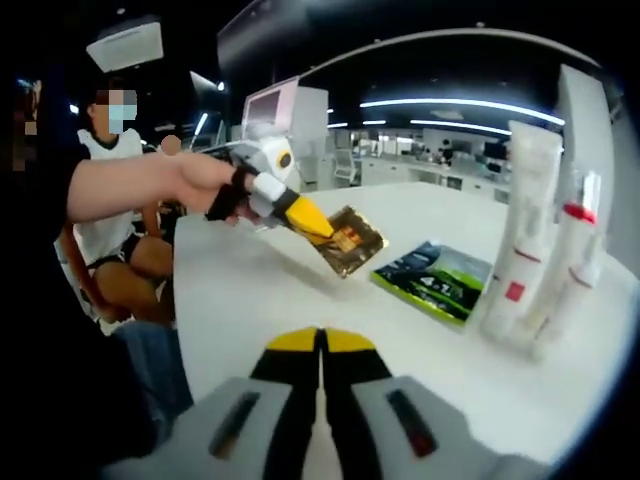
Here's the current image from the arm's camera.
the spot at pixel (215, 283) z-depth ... 21.5 cm
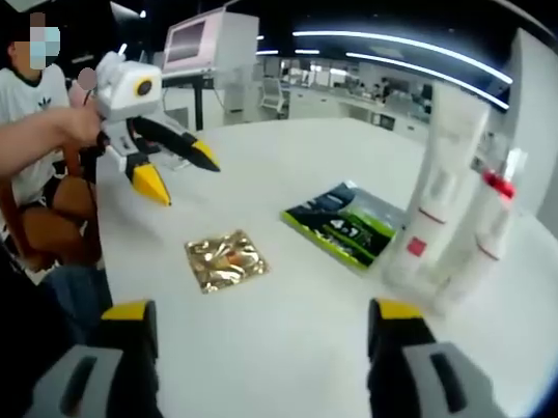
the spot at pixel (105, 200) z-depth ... 24.9 cm
